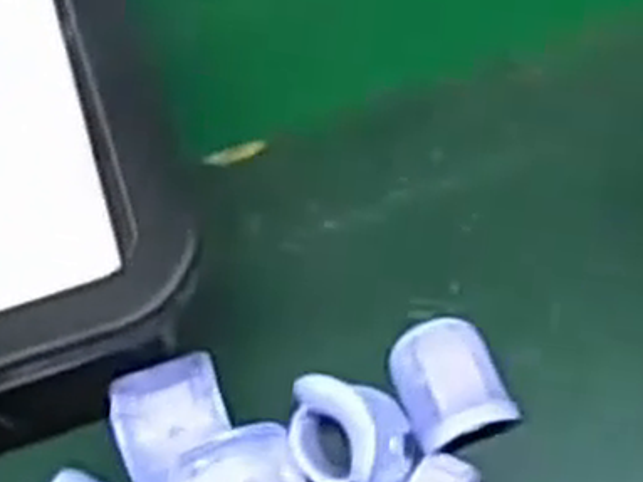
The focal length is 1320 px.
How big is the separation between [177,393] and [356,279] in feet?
0.25

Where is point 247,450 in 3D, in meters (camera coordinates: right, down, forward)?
(-0.021, 0.060, 0.377)

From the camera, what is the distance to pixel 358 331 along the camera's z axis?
43.4 centimetres

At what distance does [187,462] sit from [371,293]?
0.09 meters

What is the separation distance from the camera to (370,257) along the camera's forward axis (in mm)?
432

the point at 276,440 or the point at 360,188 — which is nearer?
the point at 276,440

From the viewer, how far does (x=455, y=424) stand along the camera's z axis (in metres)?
0.37

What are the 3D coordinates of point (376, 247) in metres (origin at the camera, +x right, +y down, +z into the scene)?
(0.018, 0.002, 0.432)

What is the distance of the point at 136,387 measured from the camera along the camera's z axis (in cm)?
38.5

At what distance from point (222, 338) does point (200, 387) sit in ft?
0.12

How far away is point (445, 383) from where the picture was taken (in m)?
0.37

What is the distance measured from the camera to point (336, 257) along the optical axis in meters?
0.43

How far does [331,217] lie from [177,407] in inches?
3.28

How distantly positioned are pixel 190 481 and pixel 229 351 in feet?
0.19

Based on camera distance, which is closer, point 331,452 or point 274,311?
point 331,452

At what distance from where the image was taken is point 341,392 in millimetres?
373

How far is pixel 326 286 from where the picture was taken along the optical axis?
16.92 inches

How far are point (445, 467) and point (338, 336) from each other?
85 mm

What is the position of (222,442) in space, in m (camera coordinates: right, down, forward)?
(-0.028, 0.057, 0.374)

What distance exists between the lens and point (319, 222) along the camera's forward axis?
1.398 ft
